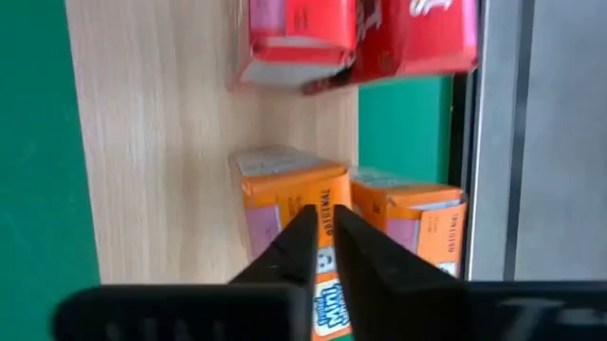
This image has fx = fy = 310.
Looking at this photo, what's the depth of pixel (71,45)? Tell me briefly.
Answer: Along the camera's viewing axis, pixel (71,45) is 7.5 in out.
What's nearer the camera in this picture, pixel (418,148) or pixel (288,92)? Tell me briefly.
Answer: From the camera's viewpoint, the closer of pixel (418,148) and pixel (288,92) is pixel (288,92).
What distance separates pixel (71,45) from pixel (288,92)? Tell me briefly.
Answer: The segment joining pixel (71,45) and pixel (288,92) has a length of 5.6 in.
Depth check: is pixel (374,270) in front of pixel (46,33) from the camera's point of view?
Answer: Yep.
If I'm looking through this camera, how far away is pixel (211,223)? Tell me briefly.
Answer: Pixel (211,223) appears at a camera distance of 9.0 in.
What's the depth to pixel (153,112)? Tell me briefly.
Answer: The z-distance from the camera to pixel (153,112) is 8.2 in.
